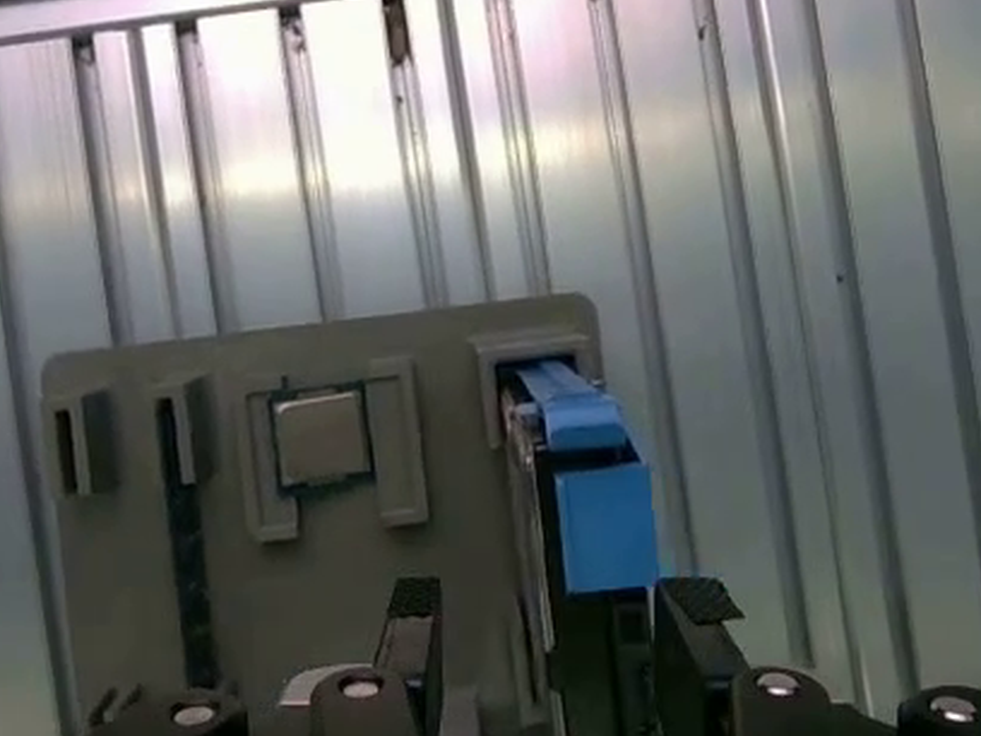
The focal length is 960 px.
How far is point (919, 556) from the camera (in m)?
0.370
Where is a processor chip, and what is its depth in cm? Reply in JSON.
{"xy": [311, 438], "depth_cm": 34.5}
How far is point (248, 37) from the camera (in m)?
0.367
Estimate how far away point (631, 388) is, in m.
0.368
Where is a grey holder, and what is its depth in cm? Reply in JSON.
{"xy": [135, 578], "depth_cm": 35.1}
